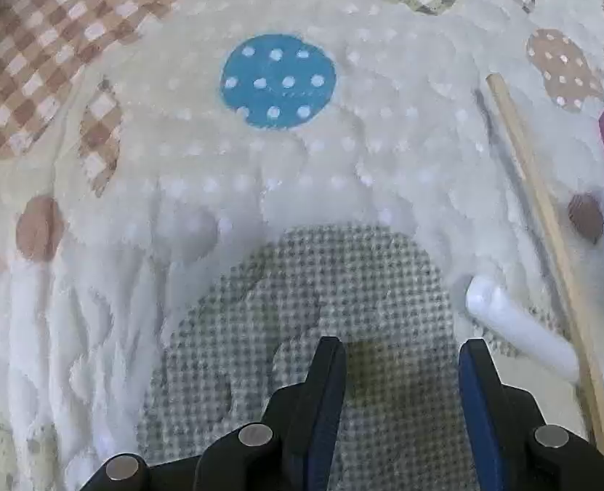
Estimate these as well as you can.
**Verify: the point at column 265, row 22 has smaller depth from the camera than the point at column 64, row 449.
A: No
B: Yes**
A

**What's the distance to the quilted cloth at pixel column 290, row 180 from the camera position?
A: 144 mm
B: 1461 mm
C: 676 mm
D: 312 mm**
A

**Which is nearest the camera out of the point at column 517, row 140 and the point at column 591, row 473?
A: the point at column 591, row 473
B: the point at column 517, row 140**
A

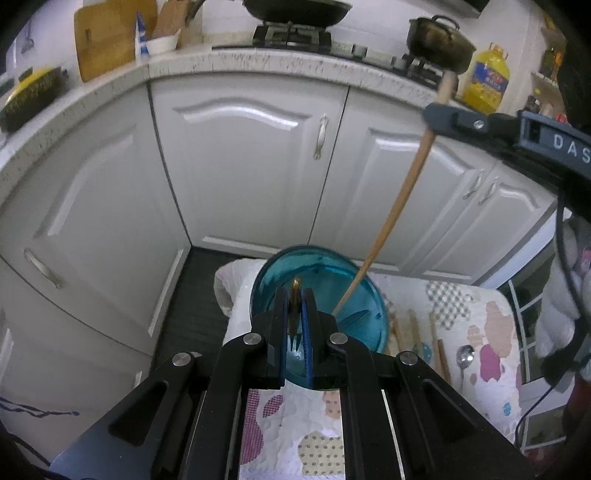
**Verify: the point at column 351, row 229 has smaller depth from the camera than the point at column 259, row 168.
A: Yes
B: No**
B

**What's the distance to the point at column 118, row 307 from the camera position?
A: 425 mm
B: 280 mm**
A

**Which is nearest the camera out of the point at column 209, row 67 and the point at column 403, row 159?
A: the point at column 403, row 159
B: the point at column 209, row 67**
B

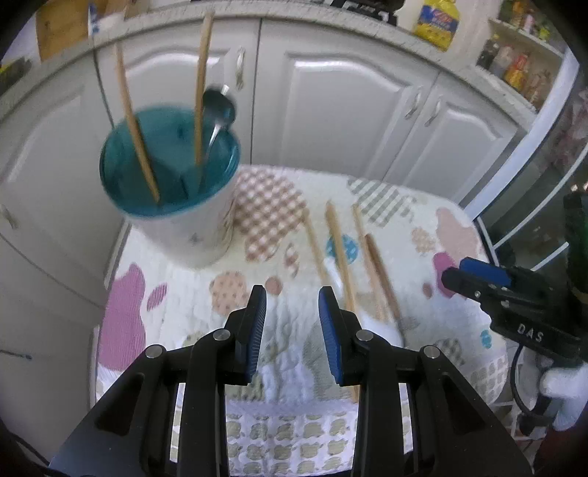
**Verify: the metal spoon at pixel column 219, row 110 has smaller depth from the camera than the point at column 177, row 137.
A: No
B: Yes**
B

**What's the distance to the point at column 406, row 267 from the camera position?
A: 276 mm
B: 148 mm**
A

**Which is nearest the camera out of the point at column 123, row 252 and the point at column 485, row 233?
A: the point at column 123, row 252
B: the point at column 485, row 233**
A

